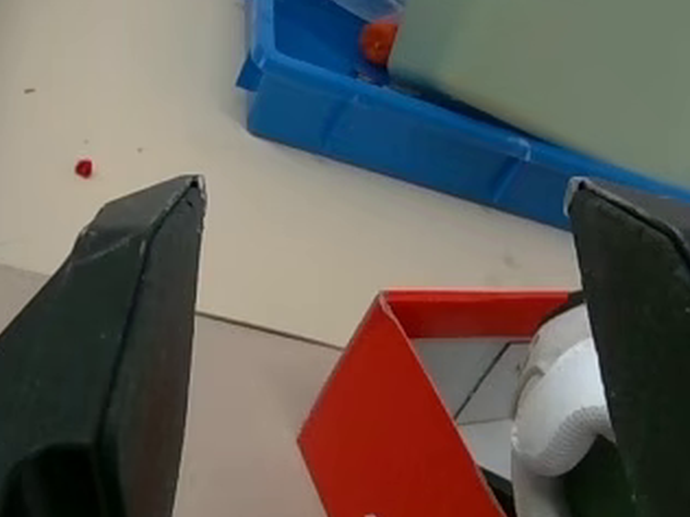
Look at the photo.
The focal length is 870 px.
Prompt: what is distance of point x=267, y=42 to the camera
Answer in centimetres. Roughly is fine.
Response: 48

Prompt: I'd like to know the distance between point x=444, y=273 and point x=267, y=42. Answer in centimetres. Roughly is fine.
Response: 17

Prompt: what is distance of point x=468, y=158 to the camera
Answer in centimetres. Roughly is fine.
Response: 52

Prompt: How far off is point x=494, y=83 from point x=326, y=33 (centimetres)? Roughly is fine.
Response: 17

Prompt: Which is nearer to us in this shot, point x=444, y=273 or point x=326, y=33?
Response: point x=444, y=273

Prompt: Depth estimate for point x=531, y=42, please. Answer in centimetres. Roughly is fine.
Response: 50

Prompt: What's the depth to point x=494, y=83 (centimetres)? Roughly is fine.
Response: 50

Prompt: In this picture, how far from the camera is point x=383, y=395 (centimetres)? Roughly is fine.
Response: 31

